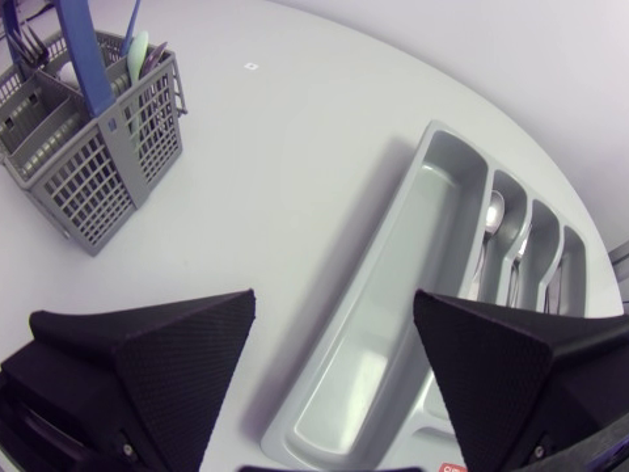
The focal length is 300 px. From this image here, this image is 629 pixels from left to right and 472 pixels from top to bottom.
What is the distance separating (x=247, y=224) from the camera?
0.264 m

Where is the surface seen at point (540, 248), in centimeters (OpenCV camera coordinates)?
(28.1, 2.0, 29.5)

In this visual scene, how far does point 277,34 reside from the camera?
424 millimetres

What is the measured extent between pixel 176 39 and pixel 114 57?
0.239m

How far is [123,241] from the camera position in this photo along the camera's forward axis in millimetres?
230

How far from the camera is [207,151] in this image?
290mm

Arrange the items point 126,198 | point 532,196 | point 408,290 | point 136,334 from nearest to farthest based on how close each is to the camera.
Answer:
1. point 136,334
2. point 126,198
3. point 408,290
4. point 532,196

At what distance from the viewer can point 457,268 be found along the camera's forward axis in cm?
24.2

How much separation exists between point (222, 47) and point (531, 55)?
559 mm

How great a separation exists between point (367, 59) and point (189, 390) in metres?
0.519

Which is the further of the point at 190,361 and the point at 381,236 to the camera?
the point at 381,236

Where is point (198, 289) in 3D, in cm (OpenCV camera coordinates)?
(-9.5, 4.4, 23.0)

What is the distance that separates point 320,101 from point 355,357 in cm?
30.4

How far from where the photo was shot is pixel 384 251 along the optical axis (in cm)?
27.7

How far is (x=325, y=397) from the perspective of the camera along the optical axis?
8.23 inches

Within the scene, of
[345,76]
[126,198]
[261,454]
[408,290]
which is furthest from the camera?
[345,76]

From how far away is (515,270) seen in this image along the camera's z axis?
11.72 inches

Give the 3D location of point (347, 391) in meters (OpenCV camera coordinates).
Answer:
(0.024, 0.124, 0.214)

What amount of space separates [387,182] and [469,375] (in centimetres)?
27.3

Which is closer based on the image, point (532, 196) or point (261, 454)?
point (261, 454)

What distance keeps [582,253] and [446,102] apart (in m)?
0.325

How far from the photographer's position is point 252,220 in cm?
26.7

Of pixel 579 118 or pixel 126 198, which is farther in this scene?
pixel 579 118
